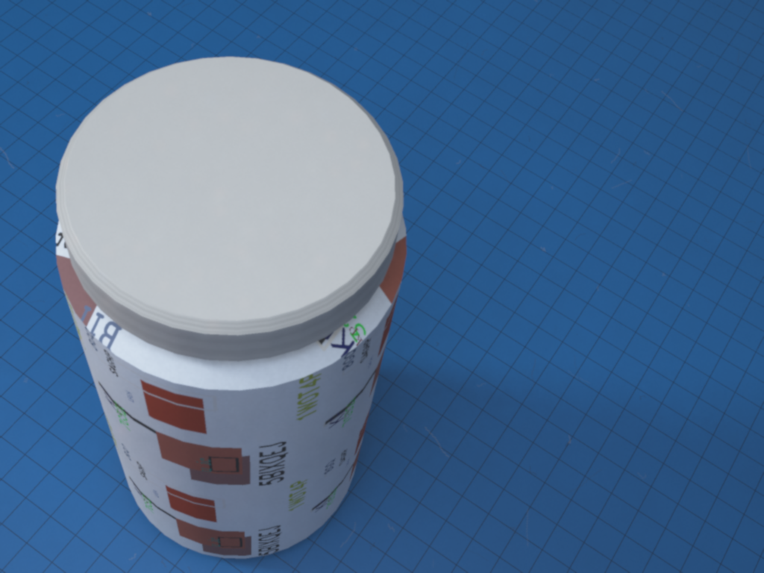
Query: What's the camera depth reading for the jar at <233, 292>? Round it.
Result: The estimated depth of the jar at <233, 292> from the camera is 19 cm.
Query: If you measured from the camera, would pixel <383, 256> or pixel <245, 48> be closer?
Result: When pixel <383, 256> and pixel <245, 48> are compared by distance to the camera, the closer is pixel <383, 256>.
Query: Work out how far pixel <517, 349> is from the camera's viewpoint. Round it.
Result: Looking through the camera, pixel <517, 349> is about 36 cm away.
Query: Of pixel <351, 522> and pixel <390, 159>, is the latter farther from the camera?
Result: no
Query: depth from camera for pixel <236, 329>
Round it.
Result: The distance from the camera to pixel <236, 329> comes out to 18 cm.
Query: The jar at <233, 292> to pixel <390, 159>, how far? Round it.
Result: Going straight from the jar at <233, 292> to pixel <390, 159> covers 5 cm.
